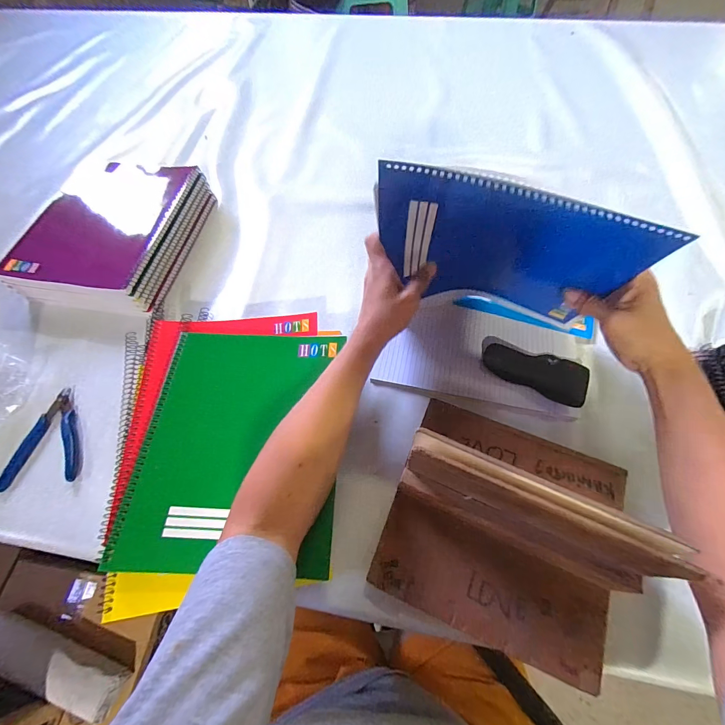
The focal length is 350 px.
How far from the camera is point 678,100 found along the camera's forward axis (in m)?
0.66

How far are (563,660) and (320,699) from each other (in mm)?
265

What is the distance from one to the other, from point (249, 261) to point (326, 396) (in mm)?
309

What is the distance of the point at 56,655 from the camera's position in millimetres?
577

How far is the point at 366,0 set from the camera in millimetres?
1434

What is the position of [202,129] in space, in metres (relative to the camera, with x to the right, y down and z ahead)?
(-0.319, -0.465, 0.701)

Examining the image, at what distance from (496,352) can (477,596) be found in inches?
10.42

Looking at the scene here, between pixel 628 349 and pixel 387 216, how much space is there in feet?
0.84

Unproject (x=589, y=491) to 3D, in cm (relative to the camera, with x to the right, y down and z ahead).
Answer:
(22.7, 12.9, 34.8)

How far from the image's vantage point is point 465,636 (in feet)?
1.00

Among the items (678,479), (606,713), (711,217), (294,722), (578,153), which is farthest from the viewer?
(606,713)

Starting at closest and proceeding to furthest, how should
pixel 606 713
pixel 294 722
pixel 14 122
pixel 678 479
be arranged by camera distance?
pixel 678 479 → pixel 294 722 → pixel 14 122 → pixel 606 713

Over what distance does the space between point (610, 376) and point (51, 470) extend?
25.35 inches

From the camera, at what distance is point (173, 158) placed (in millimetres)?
654

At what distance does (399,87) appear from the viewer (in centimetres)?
72.3

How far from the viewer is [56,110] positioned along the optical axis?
75.3cm

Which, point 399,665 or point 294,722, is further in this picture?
point 399,665

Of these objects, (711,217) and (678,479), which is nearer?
(678,479)

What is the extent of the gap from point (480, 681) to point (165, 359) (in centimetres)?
50.8

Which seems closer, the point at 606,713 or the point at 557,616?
the point at 557,616

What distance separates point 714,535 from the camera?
9.79 inches

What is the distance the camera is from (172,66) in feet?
2.72

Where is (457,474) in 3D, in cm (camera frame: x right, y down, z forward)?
(7.5, 8.8, 27.5)
